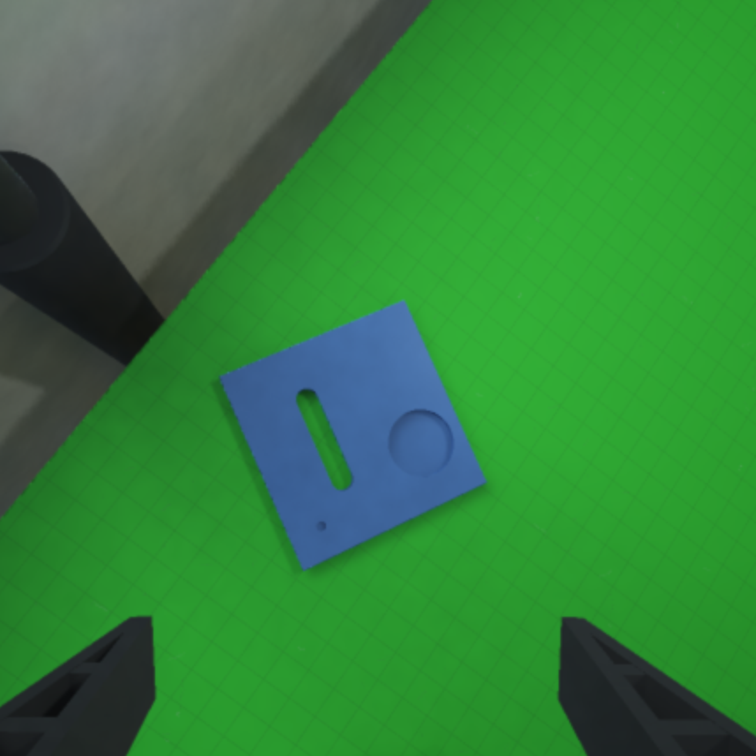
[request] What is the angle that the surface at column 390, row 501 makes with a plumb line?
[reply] 90 deg
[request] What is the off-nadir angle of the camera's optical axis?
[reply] 13 deg
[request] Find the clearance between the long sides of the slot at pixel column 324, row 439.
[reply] 0.7 inches
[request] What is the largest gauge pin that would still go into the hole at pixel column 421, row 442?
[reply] 2.0 inches
